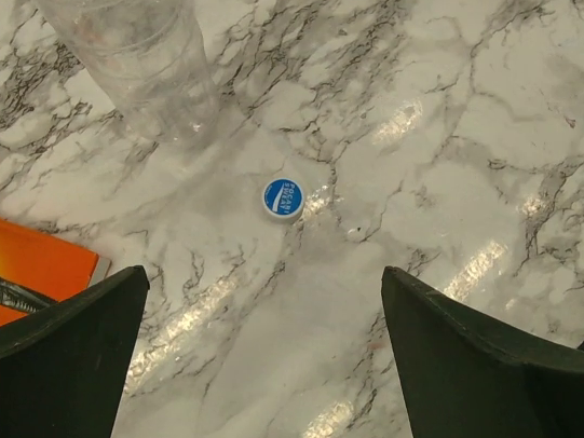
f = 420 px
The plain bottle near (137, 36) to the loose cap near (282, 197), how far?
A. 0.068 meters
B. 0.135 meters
B
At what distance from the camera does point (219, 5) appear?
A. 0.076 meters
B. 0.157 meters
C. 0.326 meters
C
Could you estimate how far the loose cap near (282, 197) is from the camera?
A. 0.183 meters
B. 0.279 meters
B
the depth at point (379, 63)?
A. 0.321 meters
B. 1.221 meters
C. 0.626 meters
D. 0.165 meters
A
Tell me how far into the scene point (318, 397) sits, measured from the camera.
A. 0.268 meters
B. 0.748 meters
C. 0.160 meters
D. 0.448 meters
A
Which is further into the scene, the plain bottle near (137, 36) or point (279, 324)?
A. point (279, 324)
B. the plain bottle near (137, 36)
A
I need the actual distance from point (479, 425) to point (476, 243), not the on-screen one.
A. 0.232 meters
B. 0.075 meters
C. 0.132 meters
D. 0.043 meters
A
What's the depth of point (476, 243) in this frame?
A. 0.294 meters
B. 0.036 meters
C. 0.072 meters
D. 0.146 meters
A
